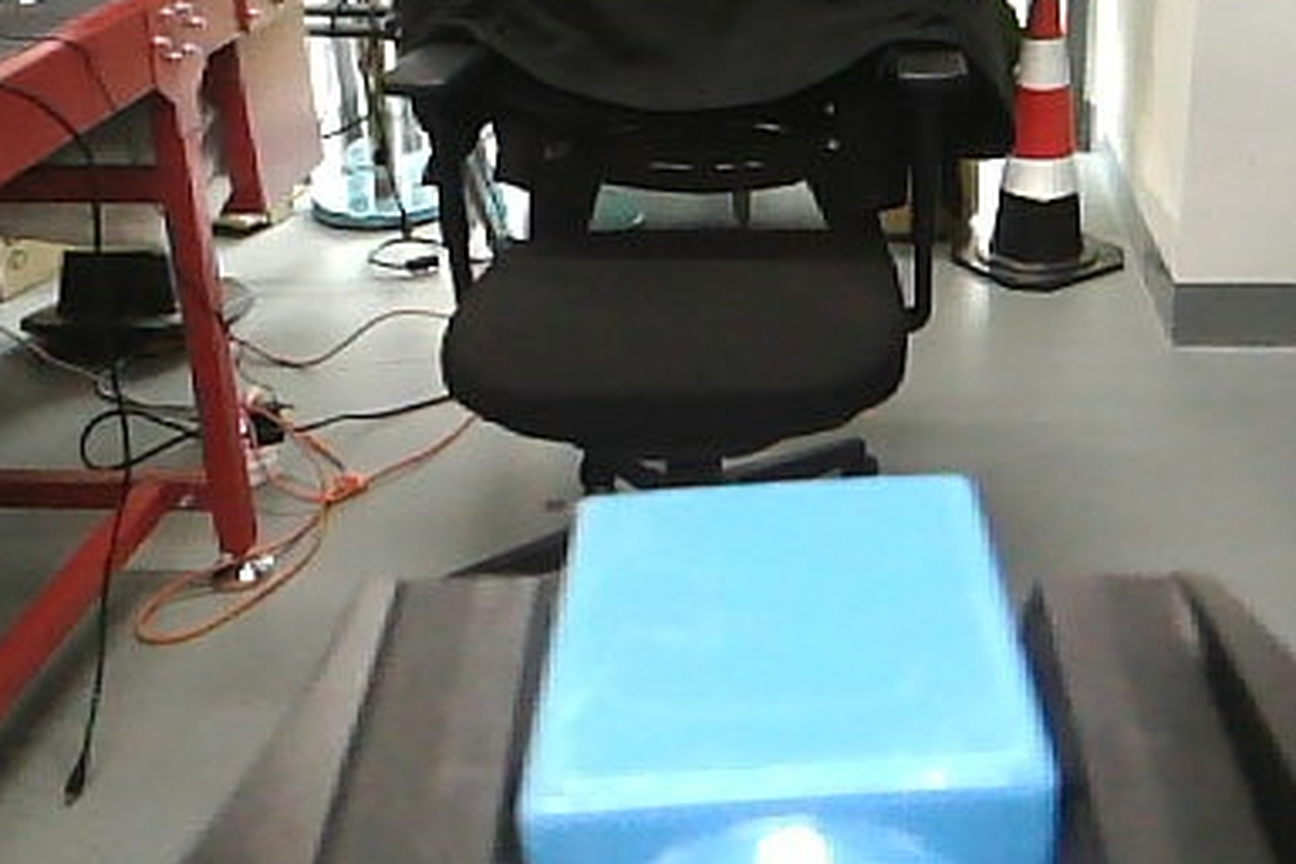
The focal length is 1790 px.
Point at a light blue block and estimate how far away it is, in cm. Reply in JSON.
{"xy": [791, 791], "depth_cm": 8.5}
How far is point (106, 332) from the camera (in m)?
2.80
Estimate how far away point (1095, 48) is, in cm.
325.5
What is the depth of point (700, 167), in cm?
199.2
